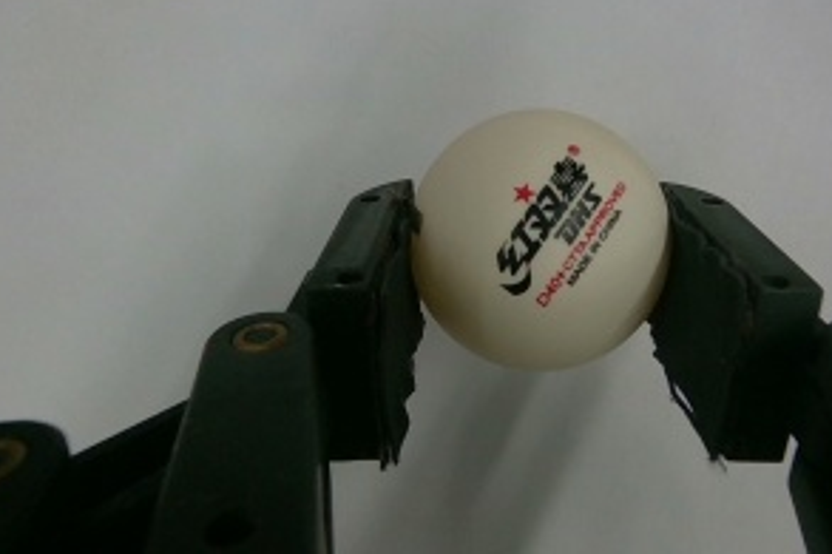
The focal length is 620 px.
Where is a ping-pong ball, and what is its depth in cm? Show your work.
Position in the image: (540, 240)
Endpoints: (540, 112), (540, 367)
Apparent size = 367 - 112 = 255 px
Actual size ≈ 3.2 cm
Depth = focal length * actual size / apparent size = 620 * 3.2 / 255 = 7.8 cm
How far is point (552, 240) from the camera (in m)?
0.07
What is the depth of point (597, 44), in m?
0.17
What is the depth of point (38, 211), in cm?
16.7
